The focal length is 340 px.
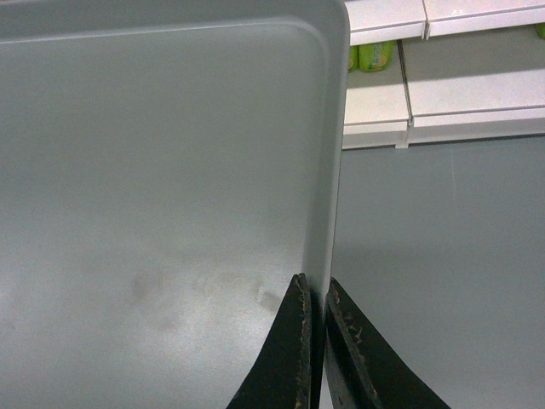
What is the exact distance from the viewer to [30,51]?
0.590ft

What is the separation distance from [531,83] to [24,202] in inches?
45.85

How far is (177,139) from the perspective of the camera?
0.449ft

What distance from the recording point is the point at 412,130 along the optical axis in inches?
39.16

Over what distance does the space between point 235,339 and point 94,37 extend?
0.166 meters

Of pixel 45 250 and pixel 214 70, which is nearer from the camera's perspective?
pixel 45 250

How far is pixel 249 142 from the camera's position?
13.1 cm

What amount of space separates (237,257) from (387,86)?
104.6 cm

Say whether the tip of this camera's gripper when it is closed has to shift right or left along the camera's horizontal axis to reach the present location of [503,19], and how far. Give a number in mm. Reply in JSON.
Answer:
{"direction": "right", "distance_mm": 481}

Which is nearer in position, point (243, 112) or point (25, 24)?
point (243, 112)

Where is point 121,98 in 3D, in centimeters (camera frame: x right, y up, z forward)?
(-7.0, 5.0, 15.2)

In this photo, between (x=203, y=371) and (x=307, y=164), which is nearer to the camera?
(x=203, y=371)

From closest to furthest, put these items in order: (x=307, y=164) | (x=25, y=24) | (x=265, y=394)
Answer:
(x=265, y=394)
(x=307, y=164)
(x=25, y=24)

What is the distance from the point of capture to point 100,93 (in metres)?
0.155

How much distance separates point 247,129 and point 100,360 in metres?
0.094

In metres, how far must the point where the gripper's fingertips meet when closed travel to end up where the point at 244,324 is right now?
0.022

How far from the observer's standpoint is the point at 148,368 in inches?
4.04

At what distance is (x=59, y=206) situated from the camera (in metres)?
0.132

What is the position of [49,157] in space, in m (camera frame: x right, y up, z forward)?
(-0.097, 0.023, 0.144)

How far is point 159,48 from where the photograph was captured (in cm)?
16.1

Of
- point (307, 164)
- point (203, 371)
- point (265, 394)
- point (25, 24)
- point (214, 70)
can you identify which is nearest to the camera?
point (265, 394)

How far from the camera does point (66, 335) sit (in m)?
0.111

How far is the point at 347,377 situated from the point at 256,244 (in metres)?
0.053

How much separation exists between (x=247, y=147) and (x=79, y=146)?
7.3 centimetres

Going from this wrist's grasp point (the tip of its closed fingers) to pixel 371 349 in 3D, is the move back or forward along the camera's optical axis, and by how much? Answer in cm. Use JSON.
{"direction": "back", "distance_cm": 3.1}

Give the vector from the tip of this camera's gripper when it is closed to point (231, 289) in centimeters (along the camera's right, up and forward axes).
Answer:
(-2.4, -0.2, 0.7)

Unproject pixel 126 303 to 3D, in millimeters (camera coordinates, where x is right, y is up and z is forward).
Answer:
(-50, -30, 112)
